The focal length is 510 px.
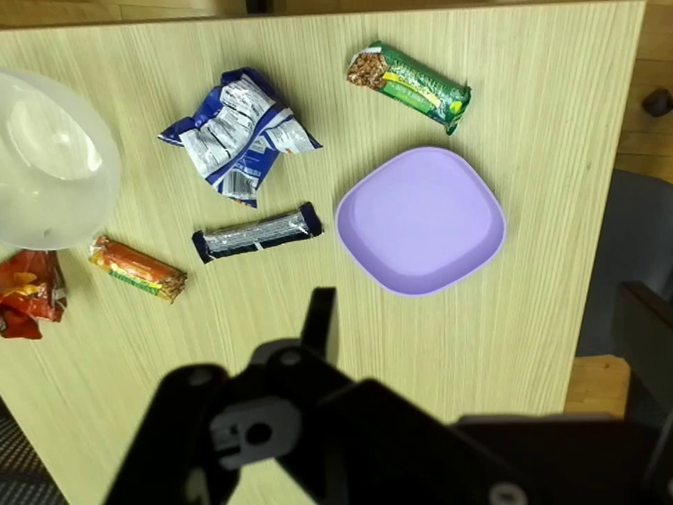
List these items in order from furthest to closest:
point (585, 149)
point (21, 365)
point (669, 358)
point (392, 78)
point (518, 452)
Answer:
1. point (21, 365)
2. point (585, 149)
3. point (392, 78)
4. point (669, 358)
5. point (518, 452)

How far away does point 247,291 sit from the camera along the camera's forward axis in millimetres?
723

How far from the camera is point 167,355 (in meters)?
0.807

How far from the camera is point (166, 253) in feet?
2.302

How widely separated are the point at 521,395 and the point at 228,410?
779 mm

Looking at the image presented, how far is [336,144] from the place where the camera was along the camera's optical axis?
59.3cm

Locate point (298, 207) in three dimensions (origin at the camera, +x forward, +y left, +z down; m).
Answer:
(0.643, 0.047, -0.056)

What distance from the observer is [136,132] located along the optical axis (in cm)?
61.1

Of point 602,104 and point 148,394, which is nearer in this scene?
point 602,104

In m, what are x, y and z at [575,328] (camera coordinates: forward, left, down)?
(0.705, -0.341, 0.109)

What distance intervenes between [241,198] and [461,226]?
268 mm

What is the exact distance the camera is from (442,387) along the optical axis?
79.3 cm

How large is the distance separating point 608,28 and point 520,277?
0.313 m

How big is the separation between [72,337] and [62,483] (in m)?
0.401

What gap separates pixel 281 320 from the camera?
2.449 feet

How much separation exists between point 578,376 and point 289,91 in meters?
1.638

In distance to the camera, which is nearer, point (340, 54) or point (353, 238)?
point (340, 54)

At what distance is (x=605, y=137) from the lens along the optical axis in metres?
0.553

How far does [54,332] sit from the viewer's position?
799mm

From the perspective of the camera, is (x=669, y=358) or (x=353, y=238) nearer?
(x=669, y=358)

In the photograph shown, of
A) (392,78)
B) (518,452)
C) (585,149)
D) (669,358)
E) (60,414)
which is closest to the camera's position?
(518,452)

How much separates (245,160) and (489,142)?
27.5 cm

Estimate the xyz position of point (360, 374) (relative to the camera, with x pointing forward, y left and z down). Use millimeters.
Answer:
(791, -38, 188)
